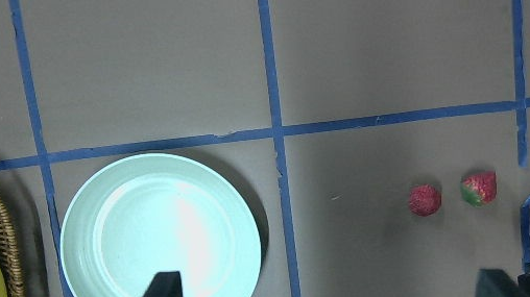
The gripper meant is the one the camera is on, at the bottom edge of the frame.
For alignment with the bumpy strawberry near <478, 187>, what lateral step should the arm take? (Unit: metres)
right: 0.157 m

Should the TCP slide left or right to align with the plate near <155, 213>?
left

